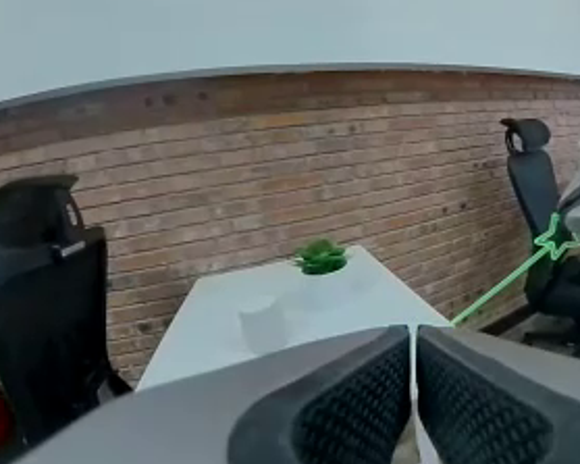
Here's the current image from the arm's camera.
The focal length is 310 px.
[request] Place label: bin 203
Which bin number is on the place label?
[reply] bin 203
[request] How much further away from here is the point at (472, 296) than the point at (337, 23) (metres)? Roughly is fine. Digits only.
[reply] 0.4
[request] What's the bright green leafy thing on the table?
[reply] a small plant
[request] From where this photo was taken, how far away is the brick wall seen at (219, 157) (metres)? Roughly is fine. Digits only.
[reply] 1.2
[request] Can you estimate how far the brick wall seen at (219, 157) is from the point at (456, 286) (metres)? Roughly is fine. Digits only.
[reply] 1.2
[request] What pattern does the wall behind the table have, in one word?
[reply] brick
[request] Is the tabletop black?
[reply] no, it's white
